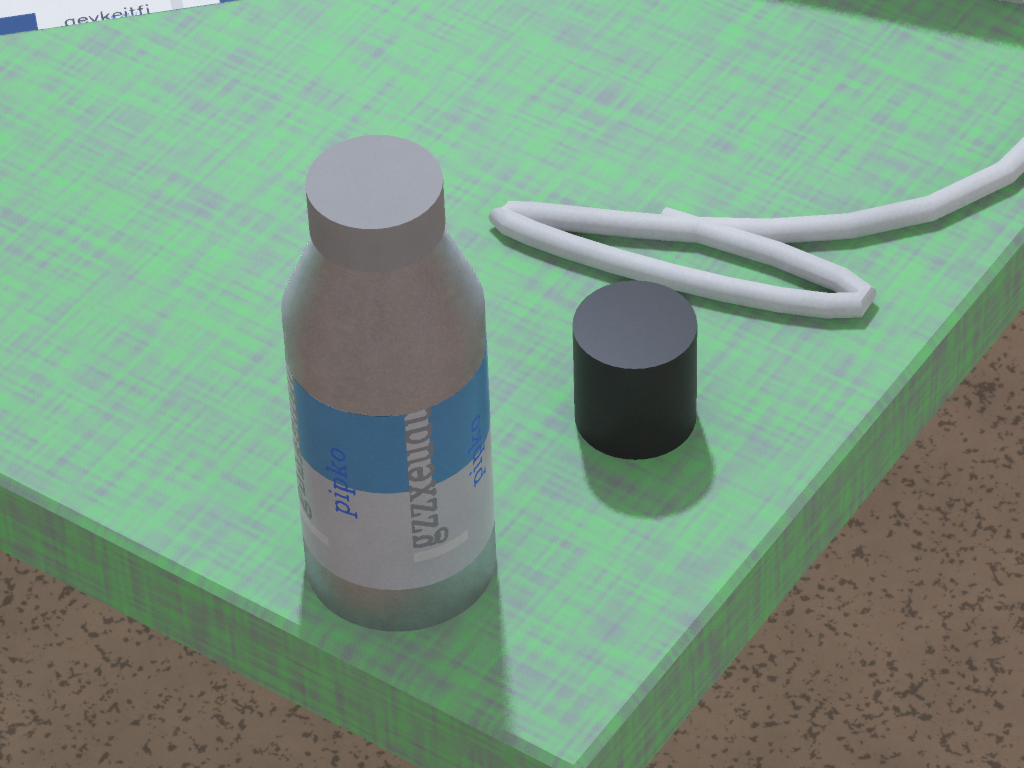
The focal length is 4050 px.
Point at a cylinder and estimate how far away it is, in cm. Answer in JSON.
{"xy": [635, 369], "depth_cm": 96.7}
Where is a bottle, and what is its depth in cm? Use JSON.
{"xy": [389, 393], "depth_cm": 89.5}
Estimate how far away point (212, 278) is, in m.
1.037
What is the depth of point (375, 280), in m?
0.882
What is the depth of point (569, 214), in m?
1.041
